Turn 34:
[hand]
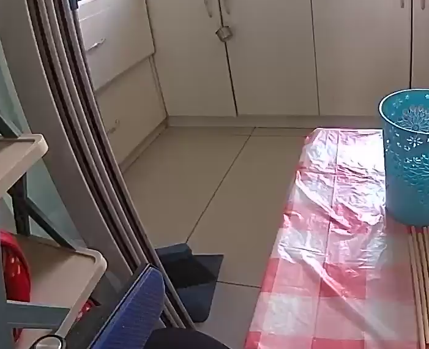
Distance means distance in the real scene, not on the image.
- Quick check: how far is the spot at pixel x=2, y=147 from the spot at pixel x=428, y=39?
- 136.1 cm
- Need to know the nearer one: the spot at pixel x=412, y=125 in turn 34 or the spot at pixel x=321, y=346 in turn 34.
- The spot at pixel x=321, y=346 in turn 34
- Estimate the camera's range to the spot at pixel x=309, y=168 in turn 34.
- 63.6 cm
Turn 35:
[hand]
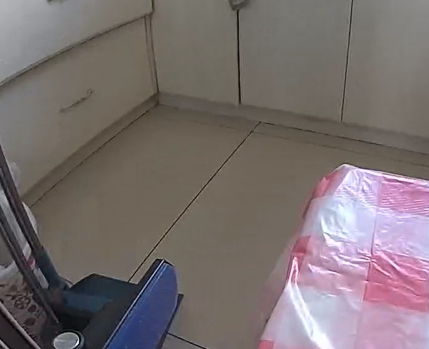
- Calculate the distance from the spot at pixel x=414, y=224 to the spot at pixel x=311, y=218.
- 10.3 cm
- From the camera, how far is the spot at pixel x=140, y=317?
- 9.7 cm
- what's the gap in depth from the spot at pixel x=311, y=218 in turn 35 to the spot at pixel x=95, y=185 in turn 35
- 83.4 cm
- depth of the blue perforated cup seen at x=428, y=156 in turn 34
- 39.1 cm
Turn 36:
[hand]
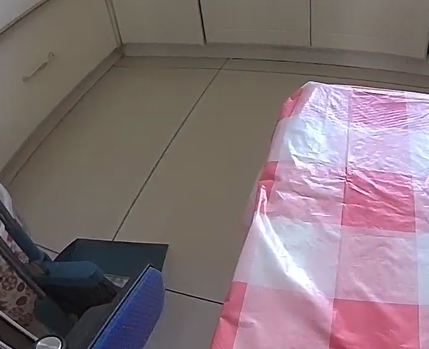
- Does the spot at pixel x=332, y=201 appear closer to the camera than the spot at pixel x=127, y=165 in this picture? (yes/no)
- Yes
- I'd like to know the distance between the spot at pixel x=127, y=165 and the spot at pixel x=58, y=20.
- 54.1 cm
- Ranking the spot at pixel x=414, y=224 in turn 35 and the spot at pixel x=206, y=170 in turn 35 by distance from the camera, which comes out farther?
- The spot at pixel x=206, y=170 in turn 35
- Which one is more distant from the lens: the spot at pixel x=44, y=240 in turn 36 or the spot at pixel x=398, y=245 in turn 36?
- The spot at pixel x=44, y=240 in turn 36
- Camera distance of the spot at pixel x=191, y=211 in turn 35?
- 104.8 cm
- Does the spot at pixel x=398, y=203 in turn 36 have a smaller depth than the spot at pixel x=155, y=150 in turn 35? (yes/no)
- Yes
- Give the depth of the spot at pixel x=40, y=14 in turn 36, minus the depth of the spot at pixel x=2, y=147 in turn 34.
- 61.8 cm
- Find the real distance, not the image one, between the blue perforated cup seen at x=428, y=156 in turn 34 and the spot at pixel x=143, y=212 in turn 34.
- 114.4 cm
